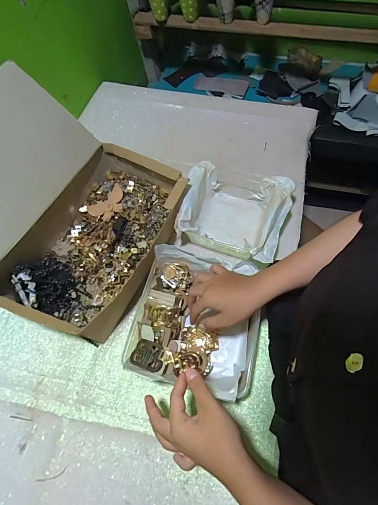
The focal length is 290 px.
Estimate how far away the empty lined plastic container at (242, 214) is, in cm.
57.8
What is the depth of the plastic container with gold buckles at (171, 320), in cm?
47.9
